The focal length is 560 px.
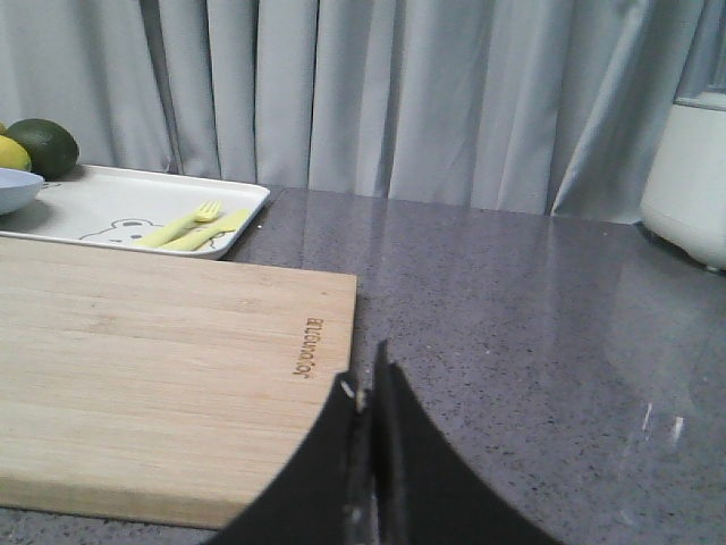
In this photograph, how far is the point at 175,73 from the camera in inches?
28.68

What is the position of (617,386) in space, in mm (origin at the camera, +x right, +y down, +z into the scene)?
(161, 79, 352)

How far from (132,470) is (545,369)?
253mm

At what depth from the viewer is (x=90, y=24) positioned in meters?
0.715

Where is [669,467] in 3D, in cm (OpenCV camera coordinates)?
(15.5, 10.4, 28.1)

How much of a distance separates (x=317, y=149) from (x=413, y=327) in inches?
16.71

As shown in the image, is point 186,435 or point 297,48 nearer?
point 186,435

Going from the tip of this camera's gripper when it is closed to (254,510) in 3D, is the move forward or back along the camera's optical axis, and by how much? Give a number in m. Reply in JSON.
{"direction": "back", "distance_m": 0.049}

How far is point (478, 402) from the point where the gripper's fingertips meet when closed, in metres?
0.216

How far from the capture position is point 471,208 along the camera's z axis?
77.8cm

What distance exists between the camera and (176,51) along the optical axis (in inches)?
28.28

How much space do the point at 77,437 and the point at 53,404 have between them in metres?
0.028

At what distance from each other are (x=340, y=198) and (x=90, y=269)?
0.407 metres

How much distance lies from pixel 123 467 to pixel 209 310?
141 mm

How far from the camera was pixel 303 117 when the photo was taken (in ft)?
2.451

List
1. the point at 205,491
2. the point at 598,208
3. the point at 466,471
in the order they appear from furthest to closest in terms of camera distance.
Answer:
the point at 598,208
the point at 205,491
the point at 466,471

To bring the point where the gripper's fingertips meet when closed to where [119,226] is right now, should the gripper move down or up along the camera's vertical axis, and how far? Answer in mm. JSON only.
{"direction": "up", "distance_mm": 63}

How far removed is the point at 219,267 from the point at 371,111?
40.3 centimetres

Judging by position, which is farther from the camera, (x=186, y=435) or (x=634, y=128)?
(x=634, y=128)

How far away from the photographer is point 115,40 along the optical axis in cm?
71.5

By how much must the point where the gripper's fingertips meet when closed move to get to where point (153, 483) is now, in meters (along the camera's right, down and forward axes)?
(-0.081, 0.053, 0.096)

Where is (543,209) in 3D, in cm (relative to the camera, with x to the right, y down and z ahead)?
(25.2, -6.8, 76.5)

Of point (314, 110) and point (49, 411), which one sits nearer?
point (49, 411)

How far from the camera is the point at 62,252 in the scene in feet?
1.369

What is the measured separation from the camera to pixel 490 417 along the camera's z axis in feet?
0.999

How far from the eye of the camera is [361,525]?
0.071 metres

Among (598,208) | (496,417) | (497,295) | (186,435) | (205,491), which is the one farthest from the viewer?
(598,208)
